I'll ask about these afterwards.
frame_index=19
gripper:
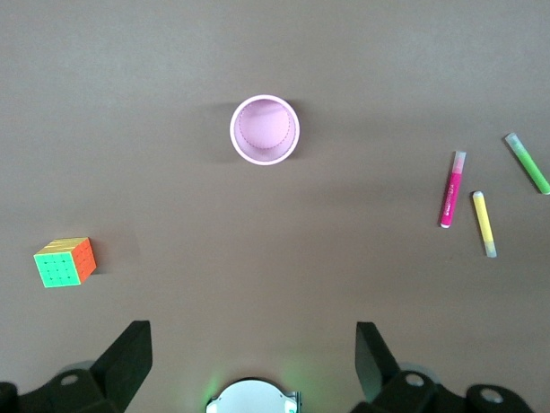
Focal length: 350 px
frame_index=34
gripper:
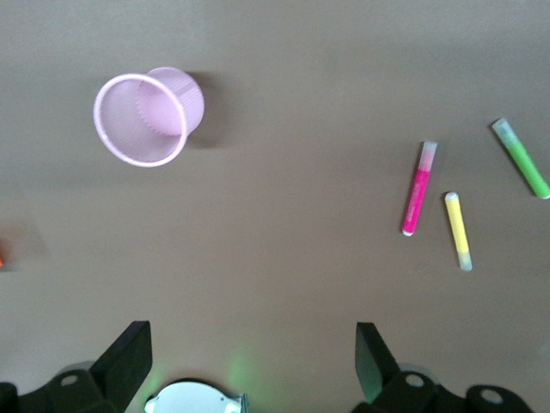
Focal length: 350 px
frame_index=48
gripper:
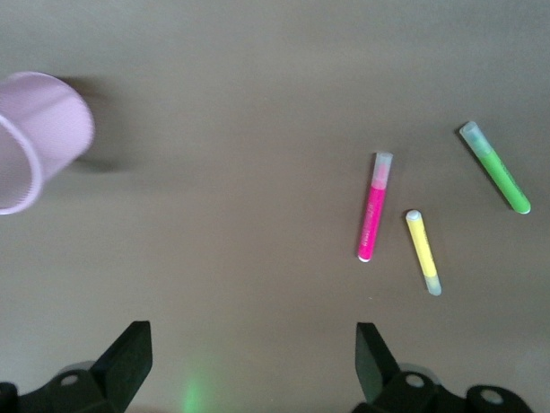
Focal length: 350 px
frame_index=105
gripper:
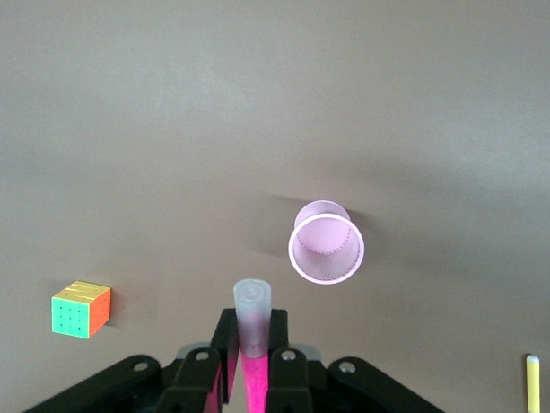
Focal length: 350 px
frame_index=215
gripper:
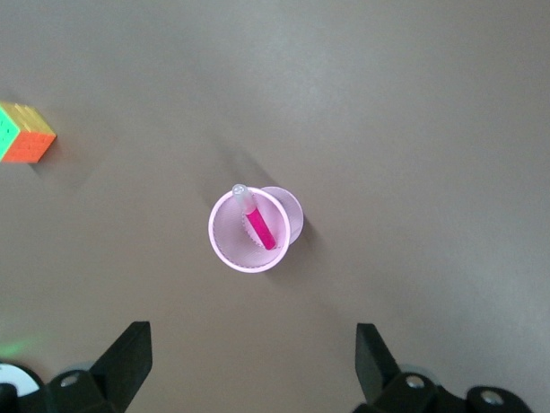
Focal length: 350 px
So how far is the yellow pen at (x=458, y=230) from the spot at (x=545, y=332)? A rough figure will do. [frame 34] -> 279 millimetres
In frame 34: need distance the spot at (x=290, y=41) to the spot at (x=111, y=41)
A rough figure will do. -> 201 millimetres
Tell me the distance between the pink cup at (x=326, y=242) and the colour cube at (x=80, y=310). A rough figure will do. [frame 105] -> 378 millimetres
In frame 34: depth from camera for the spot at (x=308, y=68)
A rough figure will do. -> 398 millimetres
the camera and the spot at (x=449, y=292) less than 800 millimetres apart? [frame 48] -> yes
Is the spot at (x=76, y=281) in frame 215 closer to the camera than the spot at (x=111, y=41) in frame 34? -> no
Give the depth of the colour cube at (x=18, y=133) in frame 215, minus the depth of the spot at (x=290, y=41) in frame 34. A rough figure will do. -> 84 millimetres
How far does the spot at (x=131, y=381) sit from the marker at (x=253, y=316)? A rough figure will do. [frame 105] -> 62 millimetres
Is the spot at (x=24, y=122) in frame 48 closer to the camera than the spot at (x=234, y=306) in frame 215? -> yes
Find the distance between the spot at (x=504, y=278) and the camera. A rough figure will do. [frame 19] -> 646 millimetres
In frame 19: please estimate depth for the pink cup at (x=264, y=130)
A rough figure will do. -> 542 millimetres
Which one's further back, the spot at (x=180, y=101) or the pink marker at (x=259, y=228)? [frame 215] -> the spot at (x=180, y=101)
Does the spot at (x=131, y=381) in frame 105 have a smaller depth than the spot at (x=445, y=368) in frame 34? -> yes
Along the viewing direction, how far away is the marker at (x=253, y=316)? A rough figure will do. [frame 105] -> 154 millimetres
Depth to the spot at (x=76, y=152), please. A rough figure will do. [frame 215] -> 519 millimetres
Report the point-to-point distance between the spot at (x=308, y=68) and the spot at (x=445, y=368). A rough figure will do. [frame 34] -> 563 millimetres
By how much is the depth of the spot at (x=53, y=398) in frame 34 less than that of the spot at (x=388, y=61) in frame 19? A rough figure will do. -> 424 millimetres
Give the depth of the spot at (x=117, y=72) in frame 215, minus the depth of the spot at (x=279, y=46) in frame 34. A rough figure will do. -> 100 millimetres
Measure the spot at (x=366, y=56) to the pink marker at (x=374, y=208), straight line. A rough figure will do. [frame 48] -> 149 millimetres
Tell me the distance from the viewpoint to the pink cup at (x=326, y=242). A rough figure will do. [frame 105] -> 510 millimetres
